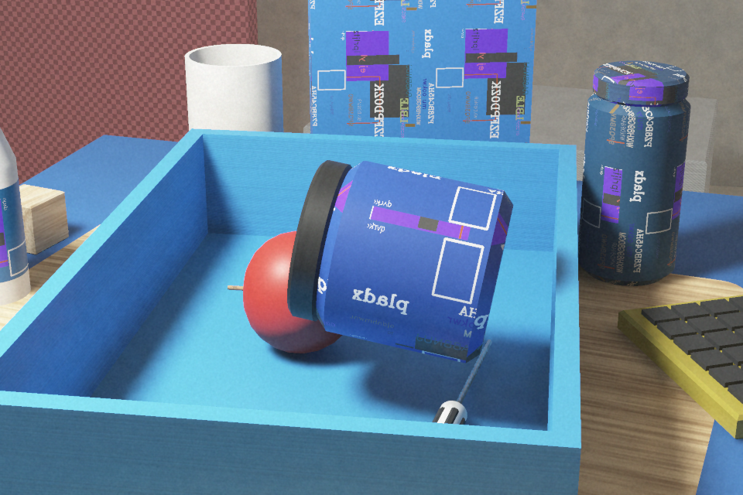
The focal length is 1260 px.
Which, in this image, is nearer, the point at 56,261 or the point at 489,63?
the point at 56,261

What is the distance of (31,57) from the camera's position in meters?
2.830

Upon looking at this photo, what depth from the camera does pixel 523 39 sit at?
895 mm

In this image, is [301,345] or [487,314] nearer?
[487,314]

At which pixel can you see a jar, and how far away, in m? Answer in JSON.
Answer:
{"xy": [633, 172], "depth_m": 0.764}

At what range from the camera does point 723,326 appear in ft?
2.315

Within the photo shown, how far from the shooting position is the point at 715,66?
11.661 feet

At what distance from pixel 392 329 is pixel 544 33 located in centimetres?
311.6

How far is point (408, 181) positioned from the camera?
606 mm

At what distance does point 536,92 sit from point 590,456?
208.0 centimetres

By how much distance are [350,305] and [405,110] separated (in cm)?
33.8

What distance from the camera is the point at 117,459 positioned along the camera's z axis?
50.9 cm

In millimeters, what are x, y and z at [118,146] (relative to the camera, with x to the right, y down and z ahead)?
(-215, -86, 1067)

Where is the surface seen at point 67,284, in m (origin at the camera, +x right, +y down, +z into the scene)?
(-0.150, 0.018, 0.619)

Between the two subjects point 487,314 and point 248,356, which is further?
point 248,356

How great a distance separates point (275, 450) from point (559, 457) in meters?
0.111

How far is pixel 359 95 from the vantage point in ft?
2.956

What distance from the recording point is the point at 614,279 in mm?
793
